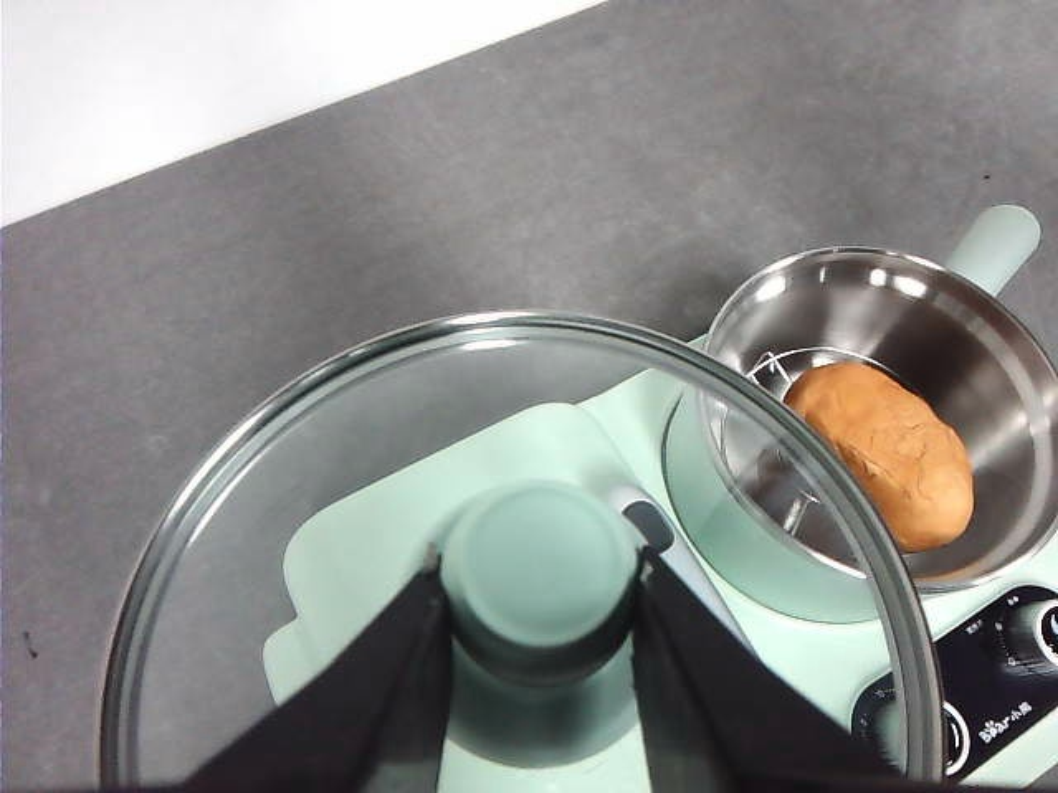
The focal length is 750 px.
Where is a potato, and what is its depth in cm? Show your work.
Location: (880, 450)
Edges: (830, 365), (962, 533)
Size in pixels = √((962 − 830)² + (533 − 365)²) = 214 px
Physical size ≈ 8.7 cm
Distance from the camera = focal length × physical size ÷ size in pixels = 750 × 8.7 ÷ 214 = 30.5 cm
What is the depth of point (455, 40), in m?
0.58
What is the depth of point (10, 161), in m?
0.47
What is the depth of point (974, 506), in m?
0.33
